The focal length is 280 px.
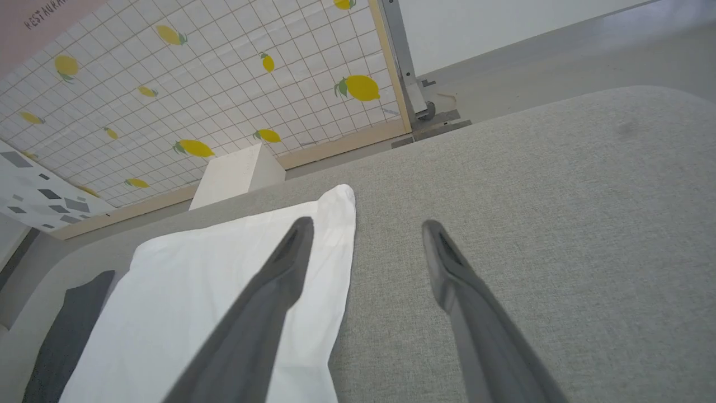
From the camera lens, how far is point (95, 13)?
1.959 feet

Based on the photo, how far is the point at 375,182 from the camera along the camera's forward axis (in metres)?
0.321

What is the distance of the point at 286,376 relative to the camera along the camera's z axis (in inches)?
8.24

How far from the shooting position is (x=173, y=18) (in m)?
0.619

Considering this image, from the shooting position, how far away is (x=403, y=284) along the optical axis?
227mm

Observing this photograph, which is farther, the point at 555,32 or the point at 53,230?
the point at 53,230

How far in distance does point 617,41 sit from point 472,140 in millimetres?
951

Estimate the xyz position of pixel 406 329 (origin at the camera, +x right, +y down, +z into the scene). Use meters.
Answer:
(0.037, 0.096, 0.204)

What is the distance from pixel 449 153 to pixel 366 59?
510mm

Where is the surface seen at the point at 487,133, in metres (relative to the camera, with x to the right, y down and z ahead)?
(0.149, -0.077, 0.315)

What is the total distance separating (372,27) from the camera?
2.128ft

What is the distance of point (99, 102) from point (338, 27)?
72.9 centimetres

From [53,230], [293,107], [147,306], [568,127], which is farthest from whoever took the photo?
[53,230]

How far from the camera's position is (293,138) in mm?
902

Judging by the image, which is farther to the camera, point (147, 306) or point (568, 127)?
point (147, 306)

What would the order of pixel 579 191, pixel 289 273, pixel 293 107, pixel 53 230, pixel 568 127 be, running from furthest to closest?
pixel 53 230, pixel 293 107, pixel 568 127, pixel 579 191, pixel 289 273

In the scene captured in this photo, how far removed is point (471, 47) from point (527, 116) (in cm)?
68.0

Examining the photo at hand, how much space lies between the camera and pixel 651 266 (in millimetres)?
178

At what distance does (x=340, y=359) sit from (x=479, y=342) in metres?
0.175

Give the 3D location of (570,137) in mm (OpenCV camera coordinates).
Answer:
(210, -61, 266)

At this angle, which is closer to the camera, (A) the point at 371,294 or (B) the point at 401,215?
(A) the point at 371,294

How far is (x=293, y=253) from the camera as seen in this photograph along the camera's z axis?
85 mm

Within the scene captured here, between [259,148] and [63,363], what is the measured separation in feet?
2.273
